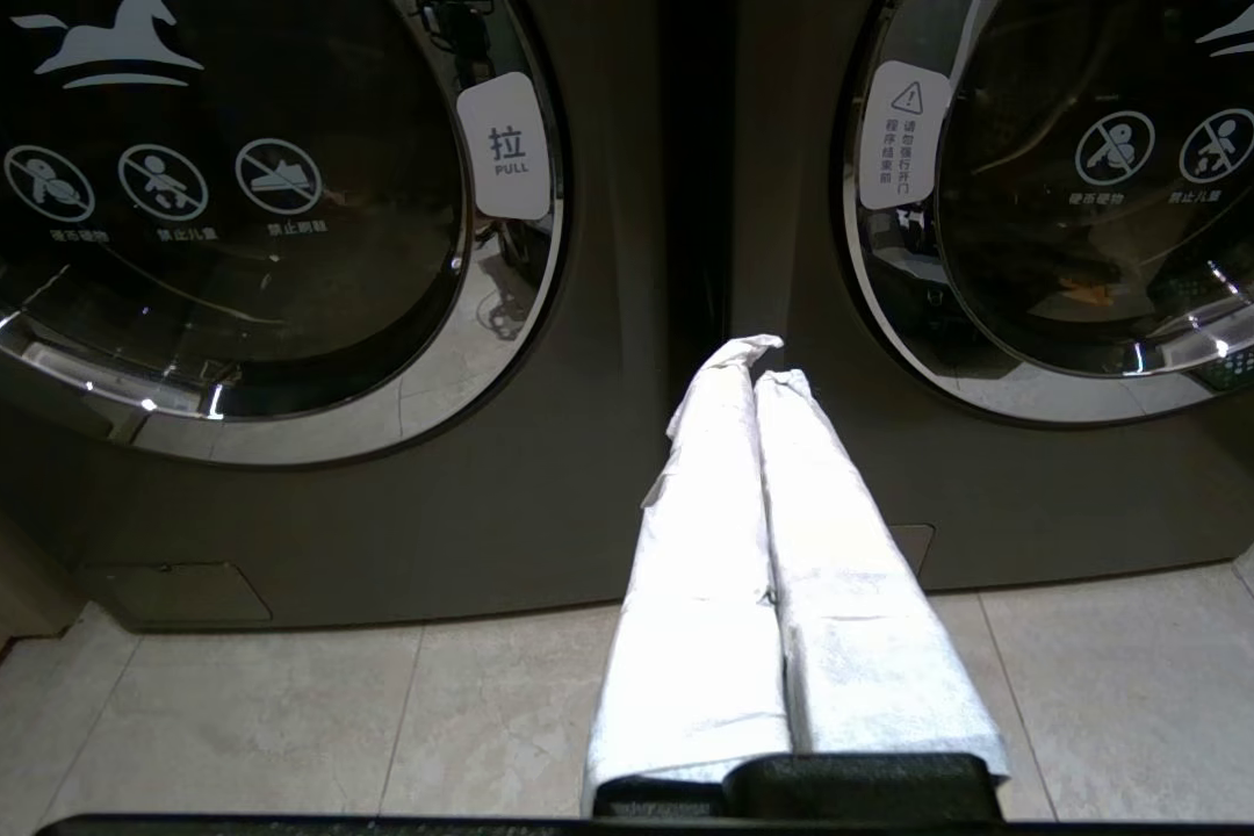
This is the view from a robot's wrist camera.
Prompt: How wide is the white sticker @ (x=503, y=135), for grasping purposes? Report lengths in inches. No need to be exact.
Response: ~2 in.

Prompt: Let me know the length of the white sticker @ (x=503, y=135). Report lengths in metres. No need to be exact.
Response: ~0.10 m.

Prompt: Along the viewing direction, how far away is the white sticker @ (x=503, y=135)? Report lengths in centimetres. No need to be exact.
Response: ~52 cm.

